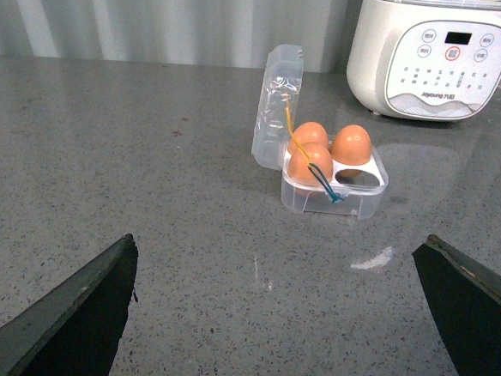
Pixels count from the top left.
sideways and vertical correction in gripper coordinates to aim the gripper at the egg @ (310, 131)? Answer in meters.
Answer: Right 0.057 m / down 0.067 m
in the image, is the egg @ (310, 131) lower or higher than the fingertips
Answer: Higher
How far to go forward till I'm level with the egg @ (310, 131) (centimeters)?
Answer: 24.6 cm
